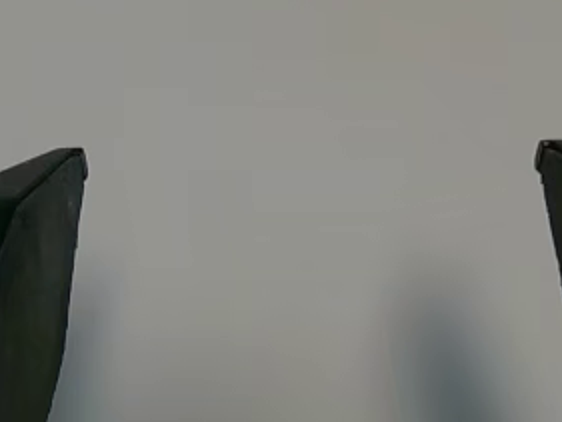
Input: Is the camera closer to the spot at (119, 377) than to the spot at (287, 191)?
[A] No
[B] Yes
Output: [B]
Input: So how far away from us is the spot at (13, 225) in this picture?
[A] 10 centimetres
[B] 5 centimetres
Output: [A]
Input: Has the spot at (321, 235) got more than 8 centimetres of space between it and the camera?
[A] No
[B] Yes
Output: [B]
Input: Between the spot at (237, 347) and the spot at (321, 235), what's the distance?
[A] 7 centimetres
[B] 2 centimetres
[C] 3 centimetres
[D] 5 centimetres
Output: [C]
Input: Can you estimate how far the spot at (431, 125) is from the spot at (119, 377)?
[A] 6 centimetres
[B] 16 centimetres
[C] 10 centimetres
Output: [C]
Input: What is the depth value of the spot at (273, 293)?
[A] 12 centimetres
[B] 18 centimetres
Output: [B]
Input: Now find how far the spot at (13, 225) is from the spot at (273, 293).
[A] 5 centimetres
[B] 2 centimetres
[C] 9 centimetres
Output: [C]
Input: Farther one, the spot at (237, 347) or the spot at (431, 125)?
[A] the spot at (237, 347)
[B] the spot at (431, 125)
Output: [B]
